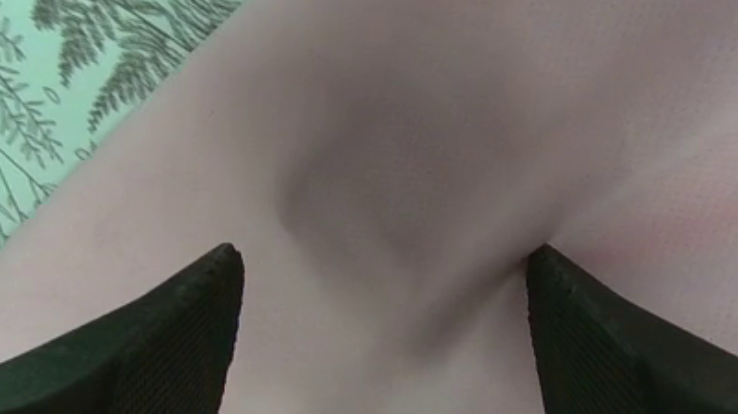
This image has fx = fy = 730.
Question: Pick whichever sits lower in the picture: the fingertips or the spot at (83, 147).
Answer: the fingertips

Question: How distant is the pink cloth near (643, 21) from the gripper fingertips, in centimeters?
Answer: 6.8

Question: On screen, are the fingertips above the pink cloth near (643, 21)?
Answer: no

